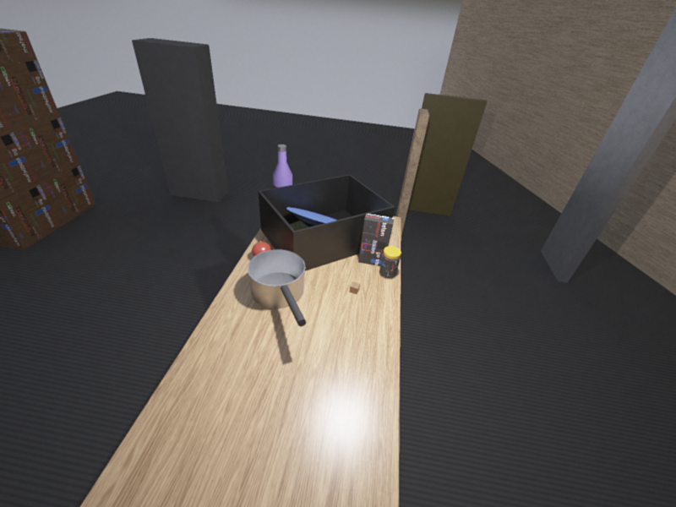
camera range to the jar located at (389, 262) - 1.09 m
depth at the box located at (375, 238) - 1.12 m
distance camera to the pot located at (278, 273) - 1.11 m
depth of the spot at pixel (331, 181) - 1.35 m
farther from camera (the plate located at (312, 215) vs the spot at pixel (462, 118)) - the spot at pixel (462, 118)
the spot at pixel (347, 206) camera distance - 1.46 m
